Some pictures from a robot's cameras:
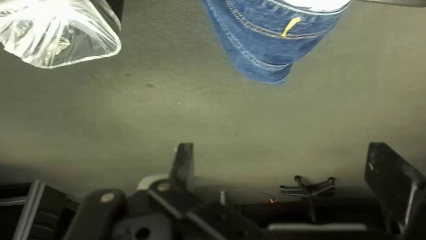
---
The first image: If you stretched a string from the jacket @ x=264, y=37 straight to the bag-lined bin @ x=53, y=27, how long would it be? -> 3.4 feet.
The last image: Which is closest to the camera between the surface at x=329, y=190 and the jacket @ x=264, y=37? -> The jacket @ x=264, y=37.
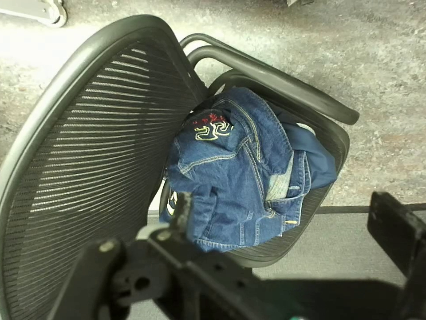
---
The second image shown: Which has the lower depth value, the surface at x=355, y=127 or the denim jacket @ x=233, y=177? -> The denim jacket @ x=233, y=177.
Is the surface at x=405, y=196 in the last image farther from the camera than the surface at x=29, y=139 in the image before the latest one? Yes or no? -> No.
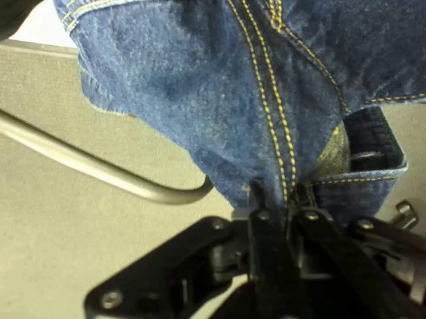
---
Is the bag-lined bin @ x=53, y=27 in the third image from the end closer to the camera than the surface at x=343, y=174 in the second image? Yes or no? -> Yes.
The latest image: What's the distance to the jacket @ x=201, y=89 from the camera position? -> 0.5 feet.
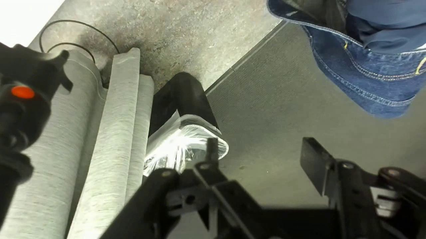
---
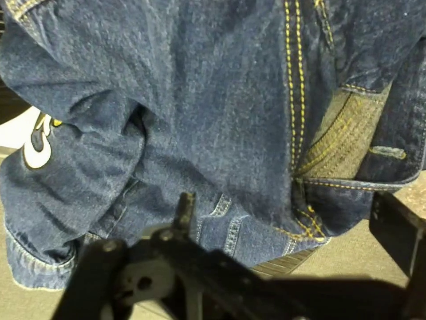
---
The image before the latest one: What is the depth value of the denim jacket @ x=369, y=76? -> 1.2 feet.
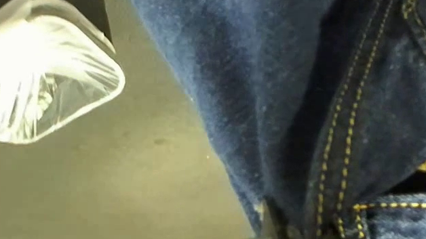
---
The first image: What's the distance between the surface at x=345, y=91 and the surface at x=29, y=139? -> 9.0 feet.
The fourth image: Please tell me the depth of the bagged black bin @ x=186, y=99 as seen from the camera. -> 3.9 feet.
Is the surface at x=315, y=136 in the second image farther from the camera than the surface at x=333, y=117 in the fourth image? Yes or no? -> No.
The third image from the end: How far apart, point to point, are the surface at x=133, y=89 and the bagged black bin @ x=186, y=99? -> 0.9 feet.
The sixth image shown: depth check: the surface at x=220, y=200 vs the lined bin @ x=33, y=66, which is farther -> The surface at x=220, y=200.
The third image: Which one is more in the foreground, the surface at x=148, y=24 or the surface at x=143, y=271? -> The surface at x=143, y=271.
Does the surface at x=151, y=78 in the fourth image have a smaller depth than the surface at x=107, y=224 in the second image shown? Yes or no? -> No.
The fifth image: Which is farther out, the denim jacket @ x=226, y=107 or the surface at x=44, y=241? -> The surface at x=44, y=241.
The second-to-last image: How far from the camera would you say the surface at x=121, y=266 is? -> 0.3 feet.
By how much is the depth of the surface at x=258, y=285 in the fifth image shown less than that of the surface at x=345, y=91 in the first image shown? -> 6.6 feet.
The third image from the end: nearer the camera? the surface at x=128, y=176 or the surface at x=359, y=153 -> The surface at x=128, y=176.
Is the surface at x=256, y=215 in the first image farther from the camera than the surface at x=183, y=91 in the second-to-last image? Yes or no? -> Yes.
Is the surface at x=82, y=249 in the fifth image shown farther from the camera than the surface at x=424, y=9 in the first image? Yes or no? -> No.
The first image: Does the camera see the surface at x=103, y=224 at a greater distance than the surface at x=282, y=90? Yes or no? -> No.
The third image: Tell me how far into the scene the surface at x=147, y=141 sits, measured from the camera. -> 4.0 feet.
